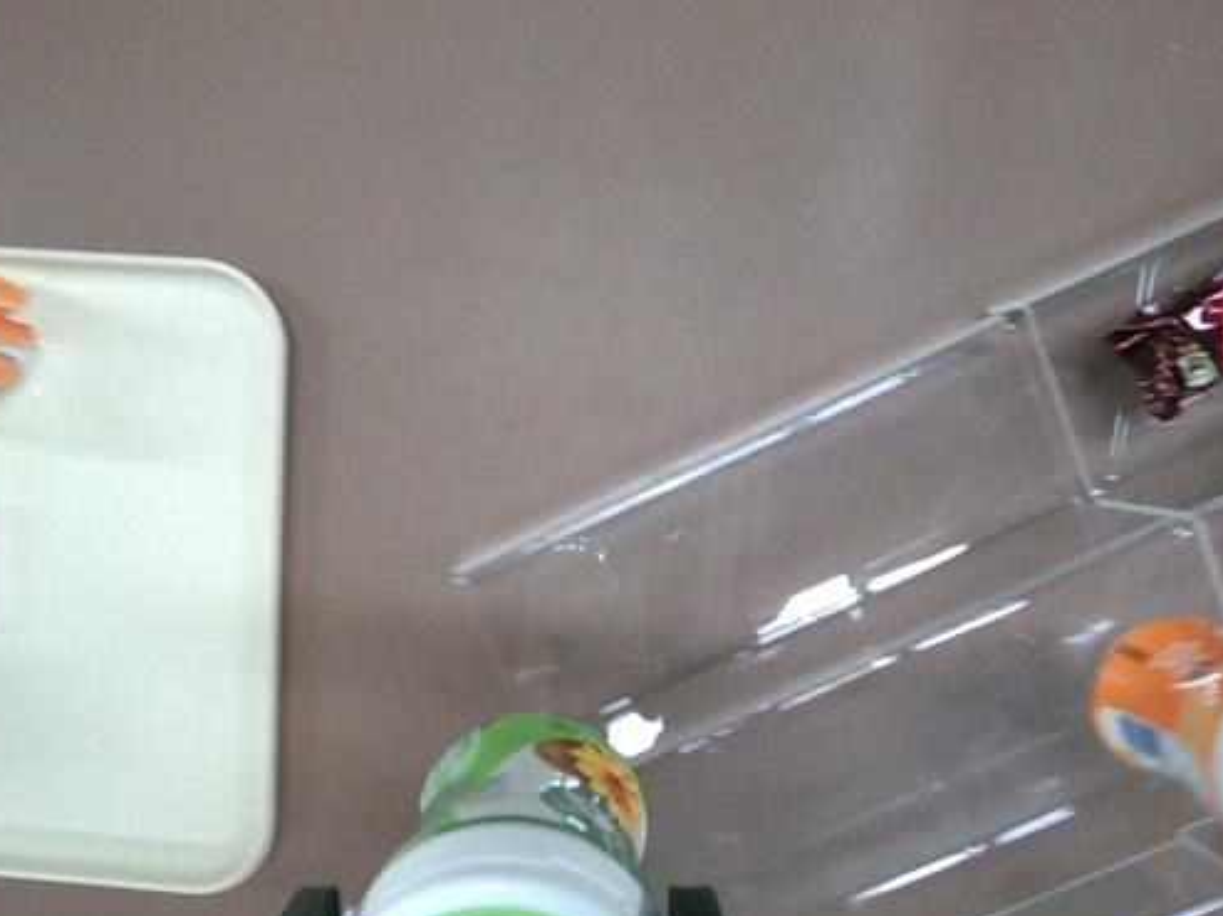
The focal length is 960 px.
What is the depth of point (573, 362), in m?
0.389
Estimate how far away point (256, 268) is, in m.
0.391
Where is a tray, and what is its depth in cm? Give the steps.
Location: (77, 741)
Edge pixels: (13, 875), (31, 252)
Size in the image = √((31 - 13)² + (875 - 252)²) = 623 px
Real size ≈ 27.0 cm
Depth = focal length · real size / size in the image = 960 · 27.0 / 623 = 41.6 cm
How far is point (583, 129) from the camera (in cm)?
37.8
